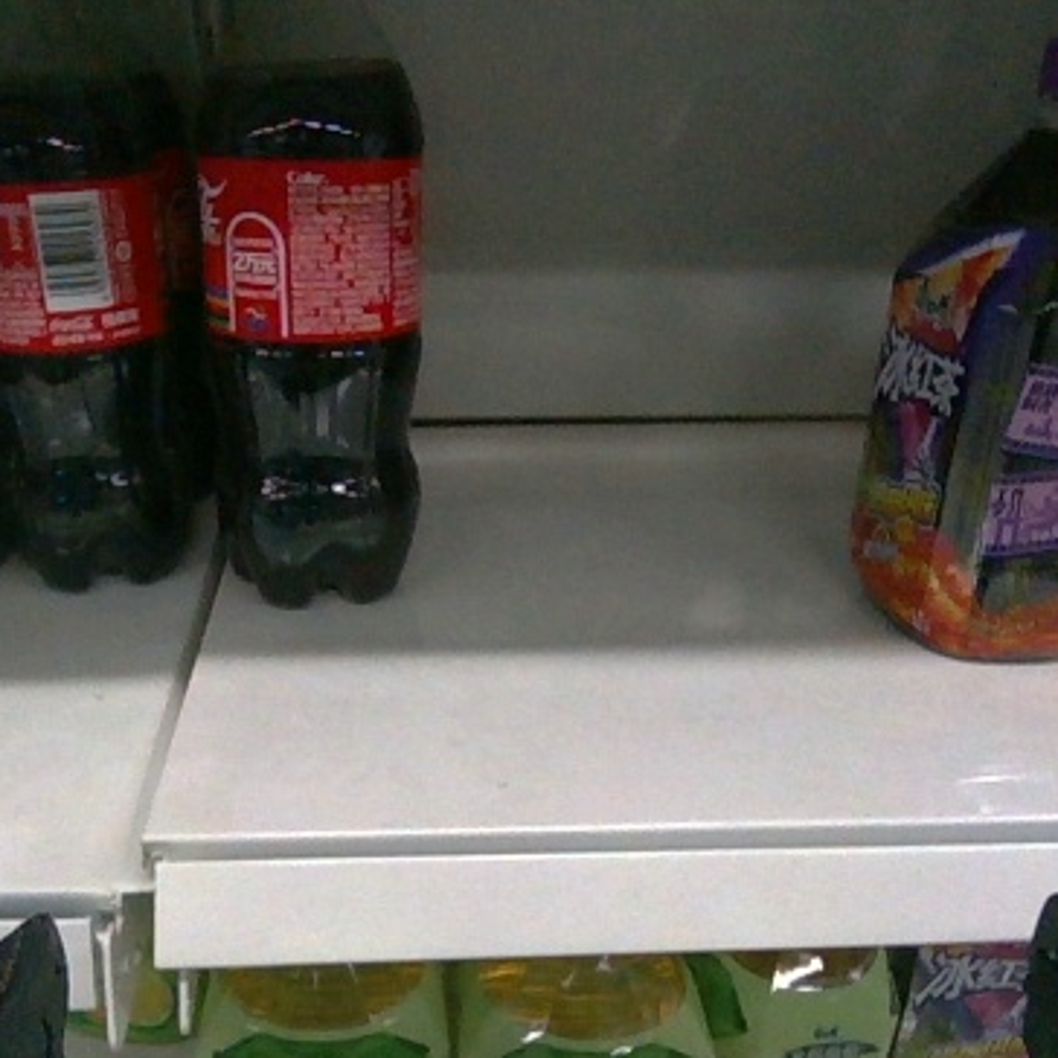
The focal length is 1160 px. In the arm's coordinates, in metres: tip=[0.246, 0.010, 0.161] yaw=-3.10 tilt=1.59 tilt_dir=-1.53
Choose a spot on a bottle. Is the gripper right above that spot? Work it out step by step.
Bottle: pixel (1044, 300)
Where the gripper would land: below the image
Offset right in the image: about 0.173 m
Offset up in the image: about 0.291 m
Image right, in the arm's axes = (cos(yaw), sin(yaw)) = (cos(-3.10), sin(-3.10)) = (-0.999, -0.042)
Image up, in the arm's axes = (-sin(yaw), cos(yaw)) = (0.042, -0.999)
Move = offset right * image right + offset up * image up = 0.173 * (-0.999, -0.042) + 0.291 * (0.042, -0.999) = (-0.161, -0.298) m
New position = tip + move = (0.246, 0.010) + (-0.161, -0.298) = (0.085, -0.288) m
Distance to move = sqrt((-0.161)^2 + (-0.298)^2) = 0.339 m
Lined up (within 0.02 m)? 0.339 >= 0.02, so no
